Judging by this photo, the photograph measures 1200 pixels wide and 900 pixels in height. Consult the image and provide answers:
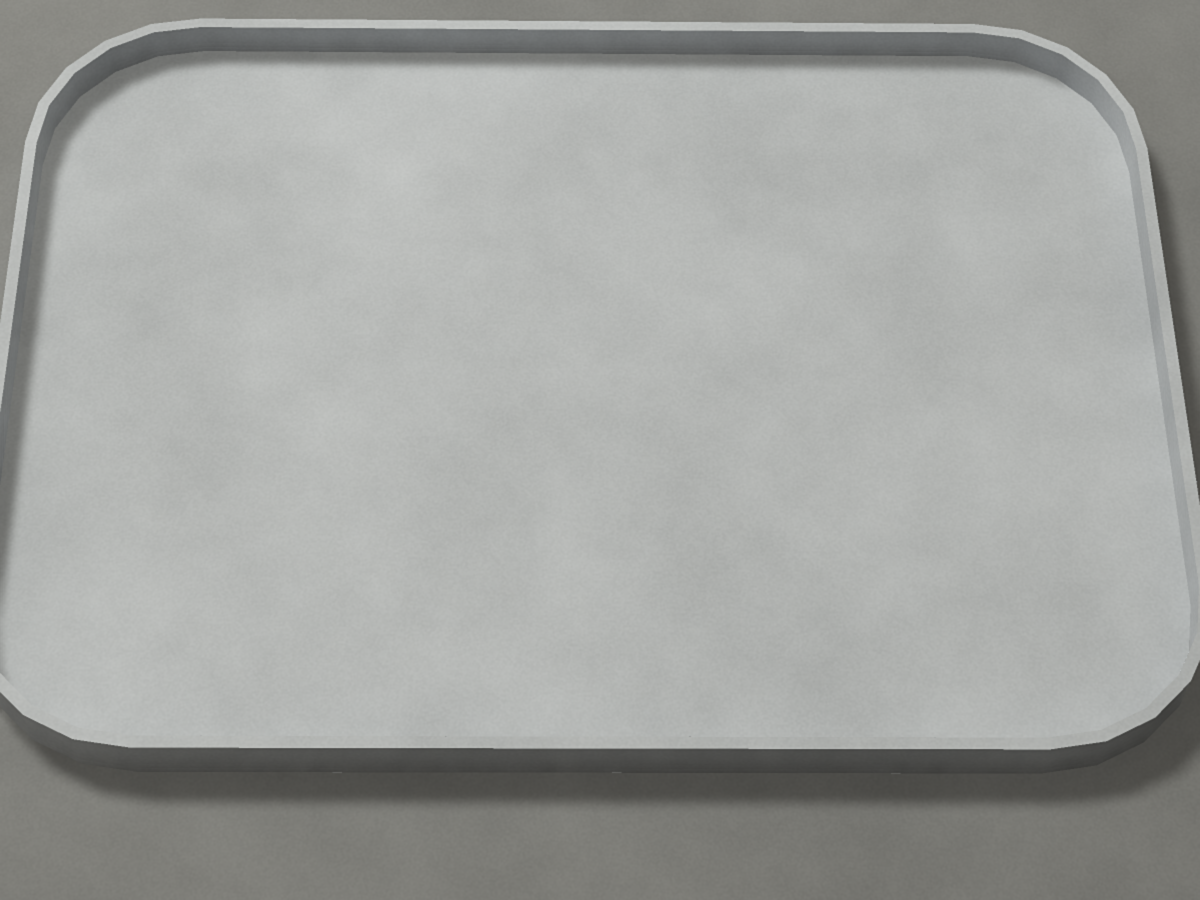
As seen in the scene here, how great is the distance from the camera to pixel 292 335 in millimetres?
661

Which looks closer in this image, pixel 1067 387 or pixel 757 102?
pixel 1067 387

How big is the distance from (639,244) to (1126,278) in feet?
0.407

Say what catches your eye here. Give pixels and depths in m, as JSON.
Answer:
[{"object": "tray", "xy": [591, 403], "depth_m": 0.652}]

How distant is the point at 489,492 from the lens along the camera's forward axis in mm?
638

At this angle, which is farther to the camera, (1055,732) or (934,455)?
(934,455)

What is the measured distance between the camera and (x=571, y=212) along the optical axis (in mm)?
683

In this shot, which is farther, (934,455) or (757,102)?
(757,102)

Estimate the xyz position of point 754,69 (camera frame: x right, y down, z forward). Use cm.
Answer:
(4.1, -10.2, 70.9)

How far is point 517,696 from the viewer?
60.9cm

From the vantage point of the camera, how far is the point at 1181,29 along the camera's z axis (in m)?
0.723

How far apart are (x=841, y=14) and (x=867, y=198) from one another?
0.065m

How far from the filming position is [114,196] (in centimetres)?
68.3

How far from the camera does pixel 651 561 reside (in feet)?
2.062

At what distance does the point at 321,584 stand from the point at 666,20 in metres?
0.197

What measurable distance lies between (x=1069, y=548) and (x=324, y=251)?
201 millimetres

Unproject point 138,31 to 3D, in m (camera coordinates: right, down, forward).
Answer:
(-0.122, -0.110, 0.700)

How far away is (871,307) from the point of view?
0.669 meters
